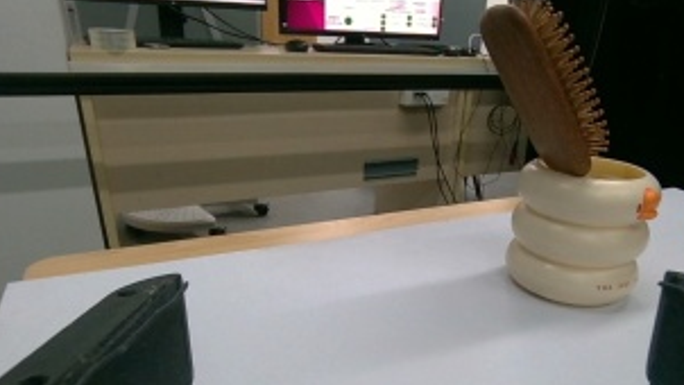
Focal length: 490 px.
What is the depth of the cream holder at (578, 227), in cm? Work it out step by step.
Physical span ~ 9.7 cm
Opposite edges: (512, 215), (645, 243)
Span in the image = sqrt((645 - 512)**2 + (243 - 215)**2) = 136 px
Depth = focal length * physical span / span in the image = 490 * 9.7 / 136 = 34.9 cm
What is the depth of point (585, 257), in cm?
35.4
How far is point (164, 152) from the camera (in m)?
1.36
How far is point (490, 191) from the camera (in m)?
1.97
